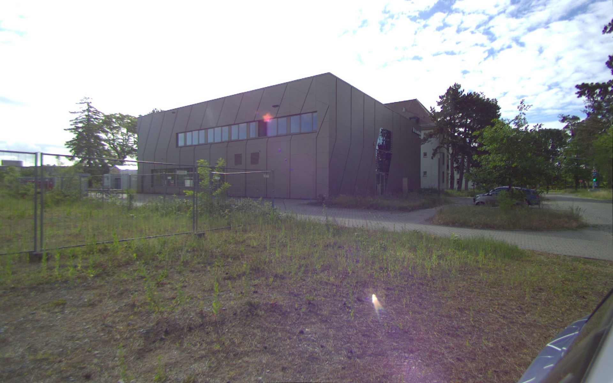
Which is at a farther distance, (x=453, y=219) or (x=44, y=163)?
(x=453, y=219)

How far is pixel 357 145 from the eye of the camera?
1160 inches

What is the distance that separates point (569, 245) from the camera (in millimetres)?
8028

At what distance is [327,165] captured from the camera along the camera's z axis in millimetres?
25386

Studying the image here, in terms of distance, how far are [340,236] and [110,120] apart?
85551 millimetres

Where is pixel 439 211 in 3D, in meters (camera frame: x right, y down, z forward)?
(5.49, 0.92, 12.71)

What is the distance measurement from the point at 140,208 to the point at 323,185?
46.9ft

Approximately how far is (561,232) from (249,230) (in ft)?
33.8

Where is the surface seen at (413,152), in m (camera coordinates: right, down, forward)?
(15.49, -4.73, 44.14)

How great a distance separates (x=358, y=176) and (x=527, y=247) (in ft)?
73.1

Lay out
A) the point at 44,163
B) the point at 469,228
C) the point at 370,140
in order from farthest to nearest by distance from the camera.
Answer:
the point at 370,140
the point at 469,228
the point at 44,163

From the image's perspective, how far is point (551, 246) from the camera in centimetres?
783

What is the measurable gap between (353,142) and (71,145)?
75.4m

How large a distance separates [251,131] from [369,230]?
2384cm

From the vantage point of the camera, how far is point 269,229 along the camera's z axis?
351 inches

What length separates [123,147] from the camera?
7578cm

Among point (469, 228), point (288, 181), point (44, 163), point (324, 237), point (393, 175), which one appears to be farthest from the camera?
point (393, 175)

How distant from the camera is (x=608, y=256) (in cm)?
687

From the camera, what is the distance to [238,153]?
31293mm

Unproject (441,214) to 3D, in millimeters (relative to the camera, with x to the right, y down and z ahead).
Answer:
(5560, 1005, 12712)

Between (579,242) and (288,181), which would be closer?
(579,242)

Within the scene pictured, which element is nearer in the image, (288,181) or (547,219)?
(547,219)

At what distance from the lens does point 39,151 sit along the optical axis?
632 cm
